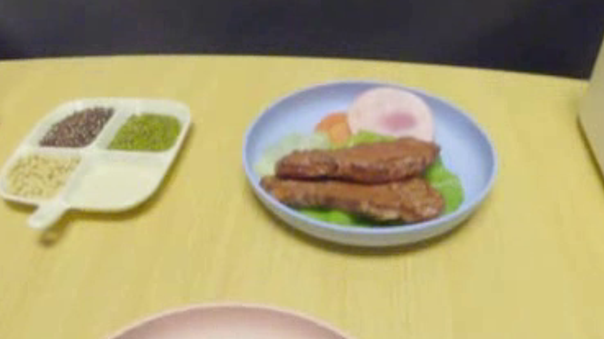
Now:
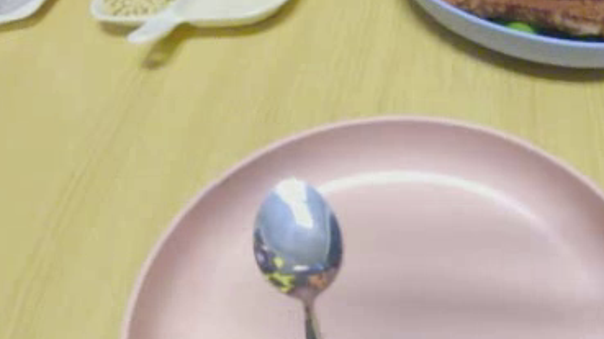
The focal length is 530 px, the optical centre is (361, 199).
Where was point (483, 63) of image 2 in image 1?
[306, 247]
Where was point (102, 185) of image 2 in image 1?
out of view
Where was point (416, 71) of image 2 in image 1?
[253, 257]
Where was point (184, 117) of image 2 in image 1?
[70, 292]
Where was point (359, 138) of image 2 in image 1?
[196, 320]
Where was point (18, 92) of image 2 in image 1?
out of view
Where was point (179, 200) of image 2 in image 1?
out of view
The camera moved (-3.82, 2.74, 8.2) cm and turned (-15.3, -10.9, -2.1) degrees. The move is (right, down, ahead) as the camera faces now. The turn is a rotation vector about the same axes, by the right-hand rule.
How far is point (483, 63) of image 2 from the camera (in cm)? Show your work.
Match in image 1: (306, 247)
Lens distortion: too large to triangulate
Estimated depth ≈ 29.3 cm
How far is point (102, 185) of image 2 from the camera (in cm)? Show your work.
Match in image 1: out of view, so can't triangulate
Estimated depth ≈ 24.5 cm
